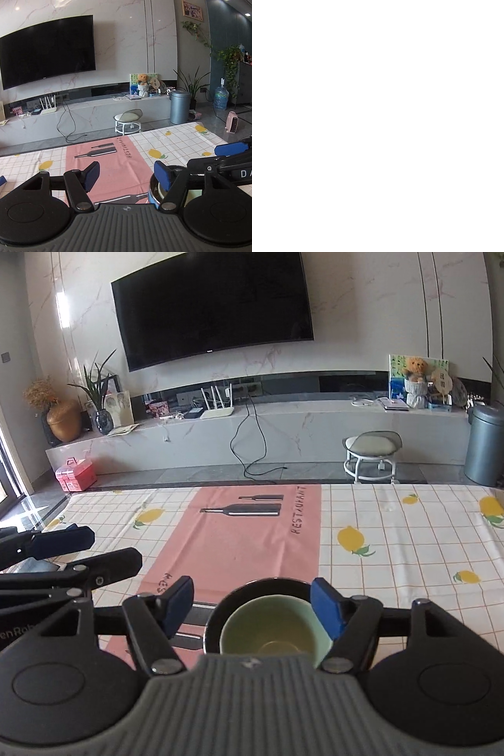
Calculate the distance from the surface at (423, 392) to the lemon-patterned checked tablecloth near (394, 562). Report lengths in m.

1.37 meters

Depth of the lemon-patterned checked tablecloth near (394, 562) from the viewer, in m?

0.41 meters

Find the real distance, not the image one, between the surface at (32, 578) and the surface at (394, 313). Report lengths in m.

1.82 meters

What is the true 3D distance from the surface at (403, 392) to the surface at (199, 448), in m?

1.28 meters

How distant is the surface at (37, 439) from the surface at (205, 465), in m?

1.67 meters

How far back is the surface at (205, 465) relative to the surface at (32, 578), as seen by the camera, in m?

1.68 meters

